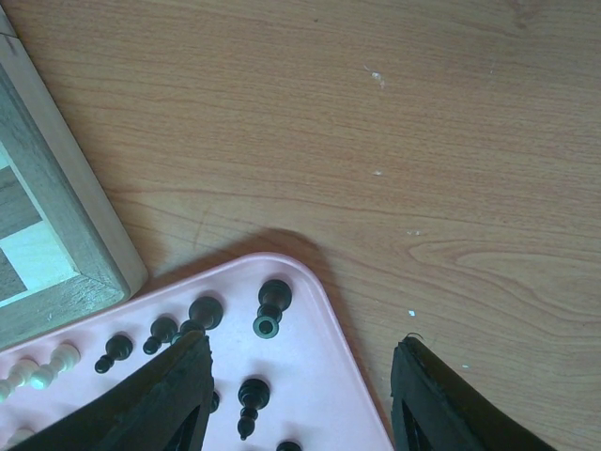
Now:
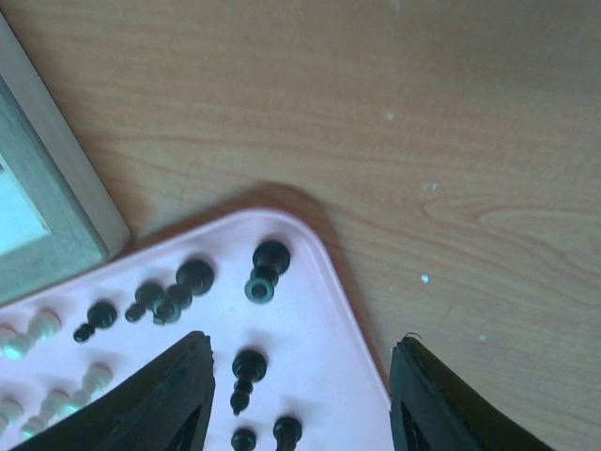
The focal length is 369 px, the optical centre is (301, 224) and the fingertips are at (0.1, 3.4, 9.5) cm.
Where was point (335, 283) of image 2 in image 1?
[332, 317]
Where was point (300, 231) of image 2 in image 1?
[300, 272]
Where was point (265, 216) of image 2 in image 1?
[269, 259]
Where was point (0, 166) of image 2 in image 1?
[39, 216]
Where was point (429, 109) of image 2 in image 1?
[411, 168]
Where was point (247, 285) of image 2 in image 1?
[255, 321]
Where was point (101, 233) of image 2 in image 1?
[124, 274]
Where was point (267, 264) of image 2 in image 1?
[271, 302]
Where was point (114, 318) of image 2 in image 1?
[130, 350]
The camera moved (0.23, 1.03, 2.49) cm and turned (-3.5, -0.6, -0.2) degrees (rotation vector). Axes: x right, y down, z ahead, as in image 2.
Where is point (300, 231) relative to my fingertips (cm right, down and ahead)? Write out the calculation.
Same point in image 1: (300, 272)
Lens distortion: small
Without the rotation = (300, 272) rotated by (3.5, 0.6, 0.2) degrees = (304, 249)
Shift in y = 249 - 231 = 18 px
Pixels from centre = 249 - 224 = 25 px
Depth = (focal length * move down - pixels from centre * move ahead) / shift = (369 * 1.03 - 25 * 2.49) / 18 = (380.07 - 62.25) / 18 = 317.82 / 18 = 17.7 cm
Right of the camera = (x - centre x) * depth / focal length = (300 - 301) * 17.7 / 369 = 0.0 cm
Down from the camera = (y - centre y) * depth / focal length = (231 - 224) * 17.7 / 369 = 0.3 cm
Offset = (right, down, depth) - fingertips = (0.0, 0.3, 17.7) - (0.1, 3.4, 9.5) = (-0.1, -3.1, 8.2) cm
Would closing now pinch that exact spot? no
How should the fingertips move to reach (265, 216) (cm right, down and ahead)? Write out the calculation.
Same point in image 1: (269, 259)
Lens distortion: small
Without the rotation = (269, 259) rotated by (3.5, 0.6, 0.2) degrees = (273, 236)
Shift in y = 236 - 216 = 20 px
Pixels from centre = 236 - 224 = 12 px
Depth = (focal length * move down - pixels from centre * move ahead) / shift = (369 * 1.03 - 12 * 2.49) / 20 = (380.07 - 29.88) / 20 = 350.19 / 20 = 17.5 cm
Right of the camera = (x - centre x) * depth / focal length = (265 - 301) * 17.5 / 369 = -1.7 cm
Down from the camera = (y - centre y) * depth / focal length = (216 - 224) * 17.5 / 369 = -0.4 cm
Offset = (right, down, depth) - fingertips = (-1.7, -0.4, 17.5) - (0.1, 3.4, 9.5) = (-1.8, -3.8, 8.0) cm
Would closing now pinch that exact spot? no
